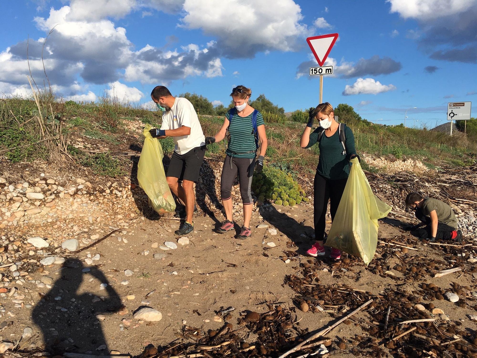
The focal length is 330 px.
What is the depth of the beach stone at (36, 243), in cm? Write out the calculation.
Endpoints: (27, 239), (49, 245)
Physical size: about 24.0 cm
Size in the image = sqrt((49 - 27)^2 + (245 - 239)^2) = 23 px
Depth = focal length * physical size / size in the image = 330 * 24.0 / 23 = 344.3 cm
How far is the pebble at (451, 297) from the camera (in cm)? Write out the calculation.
Endpoints: (444, 294), (458, 299)
Physical size: about 15.0 cm
Size in the image = sqrt((458 - 444)^2 + (299 - 294)^2) = 15 px
Depth = focal length * physical size / size in the image = 330 * 15.0 / 15 = 330.0 cm
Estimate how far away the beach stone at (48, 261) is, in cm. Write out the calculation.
Endpoints: (39, 262), (55, 259)
Physical size: about 16.1 cm
Size in the image = sqrt((55 - 39)^2 + (262 - 259)^2) = 16 px
Depth = focal length * physical size / size in the image = 330 * 16.1 / 16 = 332.1 cm
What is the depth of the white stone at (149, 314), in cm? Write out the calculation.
Endpoints: (134, 313), (162, 317)
Physical size: about 22.9 cm
Size in the image = sqrt((162 - 134)^2 + (317 - 313)^2) = 28 px
Depth = focal length * physical size / size in the image = 330 * 22.9 / 28 = 269.9 cm
